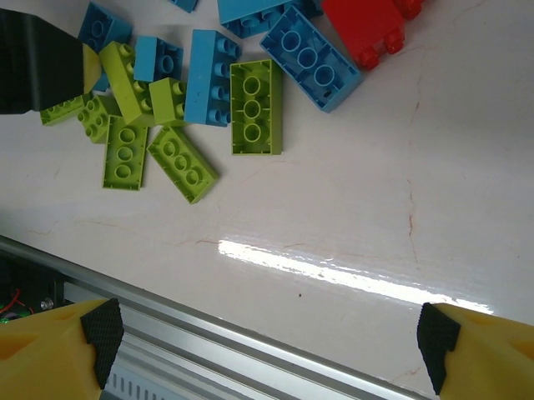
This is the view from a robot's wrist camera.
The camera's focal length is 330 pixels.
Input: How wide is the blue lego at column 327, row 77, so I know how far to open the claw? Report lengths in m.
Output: 0.030 metres
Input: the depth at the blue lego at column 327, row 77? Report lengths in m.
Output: 0.208 metres
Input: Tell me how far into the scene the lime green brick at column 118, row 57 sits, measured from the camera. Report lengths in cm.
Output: 25.5 centimetres
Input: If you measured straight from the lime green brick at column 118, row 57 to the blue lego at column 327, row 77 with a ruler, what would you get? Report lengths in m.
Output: 0.165 metres
